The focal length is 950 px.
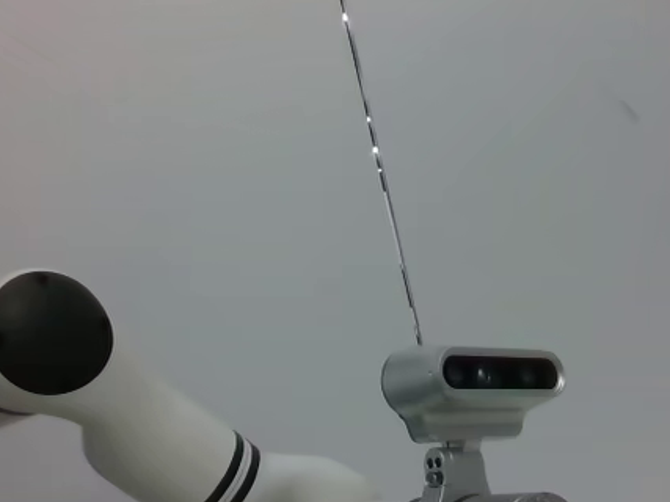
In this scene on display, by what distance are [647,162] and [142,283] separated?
44.3cm

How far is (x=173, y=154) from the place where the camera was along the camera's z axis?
0.802 m

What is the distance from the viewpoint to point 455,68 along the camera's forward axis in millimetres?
824

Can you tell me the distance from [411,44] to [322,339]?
26.7 cm

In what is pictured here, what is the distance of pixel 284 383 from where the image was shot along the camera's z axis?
0.796 metres

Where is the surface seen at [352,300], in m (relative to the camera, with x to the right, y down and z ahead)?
(0.015, 0.042, 0.806)

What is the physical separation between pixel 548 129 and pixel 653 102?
95 millimetres

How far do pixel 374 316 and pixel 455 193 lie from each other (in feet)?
0.419

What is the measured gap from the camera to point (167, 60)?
80.8 cm

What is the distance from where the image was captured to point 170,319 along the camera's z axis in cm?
79.1

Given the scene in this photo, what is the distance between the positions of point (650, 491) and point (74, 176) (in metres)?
0.553

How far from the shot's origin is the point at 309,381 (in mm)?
798

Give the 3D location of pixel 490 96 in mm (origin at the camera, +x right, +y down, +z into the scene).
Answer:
(136, -135, 823)

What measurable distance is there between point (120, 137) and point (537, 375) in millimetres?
427

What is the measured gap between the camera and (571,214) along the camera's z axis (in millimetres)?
818

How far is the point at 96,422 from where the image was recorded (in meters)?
0.522

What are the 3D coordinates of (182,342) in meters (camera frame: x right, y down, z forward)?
(-0.124, 0.075, 0.790)

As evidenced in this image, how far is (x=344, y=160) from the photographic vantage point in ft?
2.671
